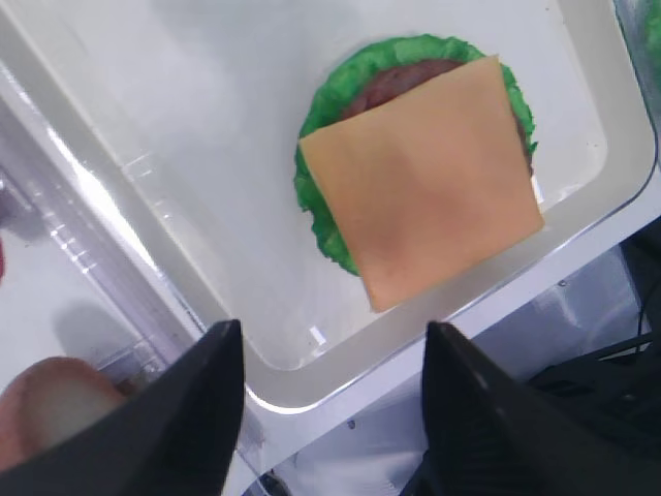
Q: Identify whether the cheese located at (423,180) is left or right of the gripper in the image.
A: right
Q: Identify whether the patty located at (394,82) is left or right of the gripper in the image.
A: right
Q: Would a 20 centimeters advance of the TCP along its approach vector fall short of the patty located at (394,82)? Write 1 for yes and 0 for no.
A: 0
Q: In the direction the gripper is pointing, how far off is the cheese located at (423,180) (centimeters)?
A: 9.8
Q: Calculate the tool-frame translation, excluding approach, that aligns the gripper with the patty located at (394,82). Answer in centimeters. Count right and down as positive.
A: (2.5, -4.9)
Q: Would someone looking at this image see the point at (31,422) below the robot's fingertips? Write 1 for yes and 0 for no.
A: 1
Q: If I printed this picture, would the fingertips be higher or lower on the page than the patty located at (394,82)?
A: lower
